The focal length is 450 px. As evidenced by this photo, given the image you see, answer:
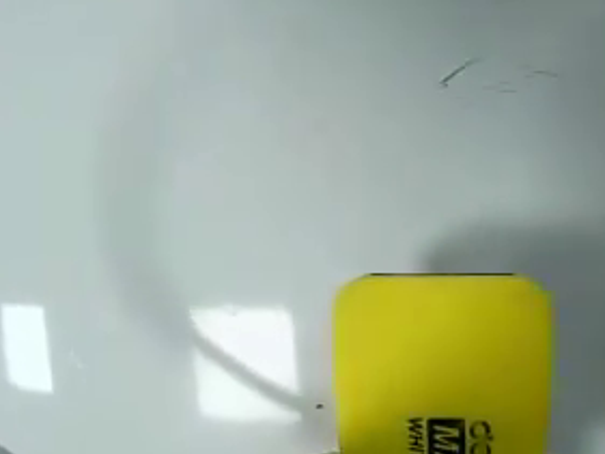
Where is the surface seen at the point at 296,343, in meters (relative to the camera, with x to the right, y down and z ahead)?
(-0.003, 0.041, 0.161)

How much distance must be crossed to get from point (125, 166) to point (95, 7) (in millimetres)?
103

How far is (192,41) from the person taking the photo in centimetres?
18.7

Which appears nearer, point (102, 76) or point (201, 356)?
point (201, 356)

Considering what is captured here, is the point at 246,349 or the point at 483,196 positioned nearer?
the point at 483,196

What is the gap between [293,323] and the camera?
16.1 cm

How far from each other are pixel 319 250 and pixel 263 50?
8.4 centimetres

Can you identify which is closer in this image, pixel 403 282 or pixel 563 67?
pixel 403 282

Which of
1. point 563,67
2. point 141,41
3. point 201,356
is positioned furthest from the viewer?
point 141,41

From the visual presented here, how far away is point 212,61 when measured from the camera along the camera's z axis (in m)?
0.18

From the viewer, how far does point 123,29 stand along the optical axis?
202mm

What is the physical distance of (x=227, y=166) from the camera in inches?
6.88

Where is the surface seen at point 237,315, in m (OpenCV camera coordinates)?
(-0.025, 0.032, 0.169)

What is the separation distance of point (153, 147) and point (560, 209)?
16.2 cm

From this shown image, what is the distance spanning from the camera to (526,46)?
0.14 meters

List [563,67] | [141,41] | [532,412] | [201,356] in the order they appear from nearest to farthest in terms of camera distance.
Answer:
[532,412] → [563,67] → [201,356] → [141,41]

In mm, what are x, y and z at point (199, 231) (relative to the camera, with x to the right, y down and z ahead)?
(-41, 1, 176)

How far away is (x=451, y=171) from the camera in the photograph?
14.8 centimetres

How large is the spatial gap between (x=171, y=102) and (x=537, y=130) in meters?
0.15

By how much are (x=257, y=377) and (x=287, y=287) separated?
37mm

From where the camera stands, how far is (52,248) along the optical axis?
20.5 centimetres

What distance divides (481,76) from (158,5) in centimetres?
15.5

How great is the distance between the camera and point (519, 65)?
0.14 metres
